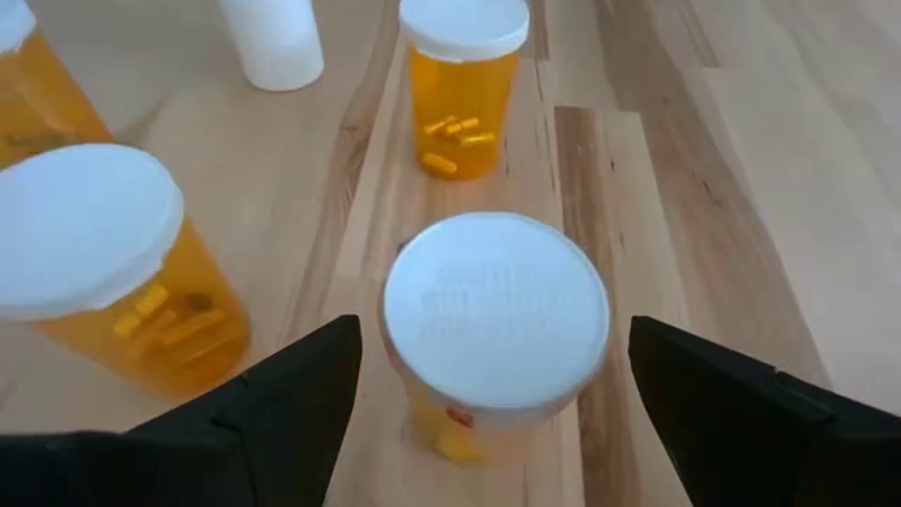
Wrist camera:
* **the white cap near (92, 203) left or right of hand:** left
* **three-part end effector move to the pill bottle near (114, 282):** 8.3 cm left, 1.7 cm up, 0.9 cm back
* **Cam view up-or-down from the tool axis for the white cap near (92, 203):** up
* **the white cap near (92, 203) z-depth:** 10.1 cm
